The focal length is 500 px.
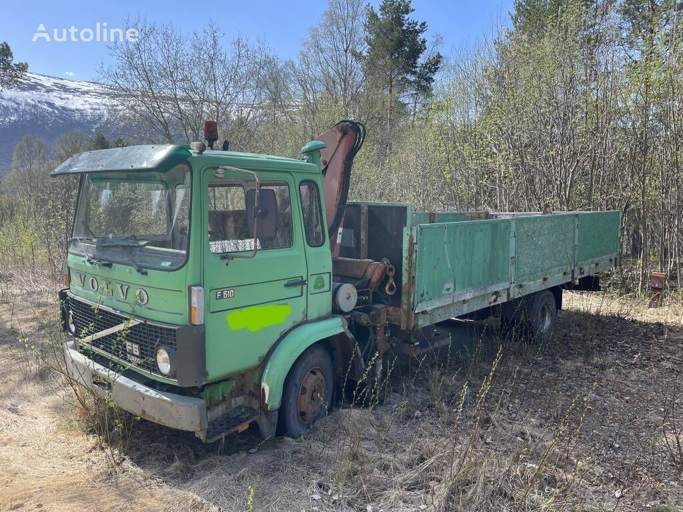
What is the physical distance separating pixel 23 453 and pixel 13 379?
6.36 ft

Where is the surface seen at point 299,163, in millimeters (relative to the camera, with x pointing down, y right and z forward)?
(-731, -335, 3971)

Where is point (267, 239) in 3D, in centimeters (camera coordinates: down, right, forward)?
(-13, -54, 370)

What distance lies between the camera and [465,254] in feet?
16.7

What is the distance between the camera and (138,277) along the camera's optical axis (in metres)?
3.44

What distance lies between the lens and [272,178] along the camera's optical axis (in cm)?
379

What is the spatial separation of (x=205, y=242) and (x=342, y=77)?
2395 cm

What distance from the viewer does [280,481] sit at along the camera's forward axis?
3.34 meters

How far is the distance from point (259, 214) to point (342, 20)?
26158 mm

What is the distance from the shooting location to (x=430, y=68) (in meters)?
26.7

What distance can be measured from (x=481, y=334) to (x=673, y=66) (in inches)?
254

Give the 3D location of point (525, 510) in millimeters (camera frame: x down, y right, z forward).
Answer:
(1542, 1118, 3041)

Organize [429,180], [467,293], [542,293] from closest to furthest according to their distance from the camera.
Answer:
[467,293] → [542,293] → [429,180]

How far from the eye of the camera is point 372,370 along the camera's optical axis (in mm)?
4719

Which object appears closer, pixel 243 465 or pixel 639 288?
pixel 243 465

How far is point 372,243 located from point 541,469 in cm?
253

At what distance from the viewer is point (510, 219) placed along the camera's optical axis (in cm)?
572

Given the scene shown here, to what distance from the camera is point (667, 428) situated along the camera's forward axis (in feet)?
14.4

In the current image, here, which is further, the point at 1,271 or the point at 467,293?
the point at 1,271

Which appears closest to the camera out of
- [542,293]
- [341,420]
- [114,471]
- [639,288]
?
[114,471]

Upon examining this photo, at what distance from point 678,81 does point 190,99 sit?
40.9ft

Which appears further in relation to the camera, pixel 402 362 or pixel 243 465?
pixel 402 362

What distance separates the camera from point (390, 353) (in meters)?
5.25
